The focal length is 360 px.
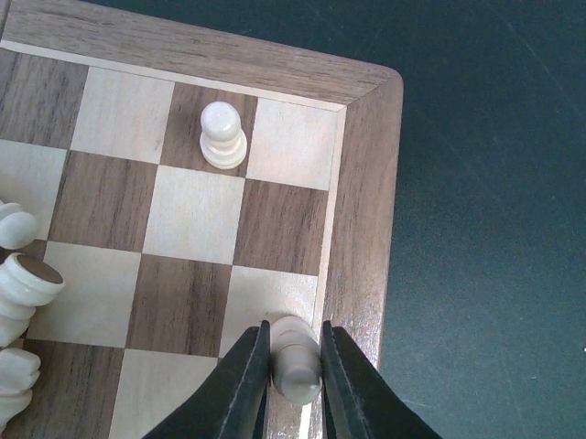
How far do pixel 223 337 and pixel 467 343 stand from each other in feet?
0.346

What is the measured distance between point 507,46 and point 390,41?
61mm

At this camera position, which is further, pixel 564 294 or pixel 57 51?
pixel 564 294

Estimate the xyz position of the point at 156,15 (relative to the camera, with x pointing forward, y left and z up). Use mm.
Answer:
(155, 60, 90)

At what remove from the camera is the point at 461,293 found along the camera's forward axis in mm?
157

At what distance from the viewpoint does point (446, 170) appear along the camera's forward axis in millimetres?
163

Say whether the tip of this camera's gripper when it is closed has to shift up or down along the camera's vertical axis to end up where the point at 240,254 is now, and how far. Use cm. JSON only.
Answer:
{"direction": "up", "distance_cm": 2.2}

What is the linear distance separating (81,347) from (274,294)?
0.205 ft

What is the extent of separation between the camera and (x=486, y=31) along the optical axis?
0.176 metres

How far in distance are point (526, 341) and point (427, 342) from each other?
0.047 m

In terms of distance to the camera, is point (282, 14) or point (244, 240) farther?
point (282, 14)

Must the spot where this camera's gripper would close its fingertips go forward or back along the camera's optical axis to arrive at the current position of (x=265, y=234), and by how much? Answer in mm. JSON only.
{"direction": "forward", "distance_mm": 29}

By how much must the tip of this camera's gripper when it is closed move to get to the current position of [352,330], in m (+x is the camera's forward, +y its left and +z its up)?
(0.029, -0.019, -0.005)

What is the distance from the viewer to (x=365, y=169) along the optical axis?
132mm

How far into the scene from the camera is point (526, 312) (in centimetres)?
16.0

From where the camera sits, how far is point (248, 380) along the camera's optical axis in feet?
0.210

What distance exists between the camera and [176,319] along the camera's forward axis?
11.7 cm

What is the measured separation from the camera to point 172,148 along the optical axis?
0.405 ft

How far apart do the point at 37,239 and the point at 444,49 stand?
187 mm

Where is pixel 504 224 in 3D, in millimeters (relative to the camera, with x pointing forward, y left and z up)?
(164, -97, -1)

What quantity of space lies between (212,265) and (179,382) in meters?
0.039

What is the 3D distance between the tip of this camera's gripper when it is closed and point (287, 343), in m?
0.004

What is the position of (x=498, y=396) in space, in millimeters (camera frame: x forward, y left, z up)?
(153, -88, -75)

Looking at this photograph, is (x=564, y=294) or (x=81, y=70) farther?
(x=564, y=294)

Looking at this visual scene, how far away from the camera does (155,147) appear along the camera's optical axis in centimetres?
12.3
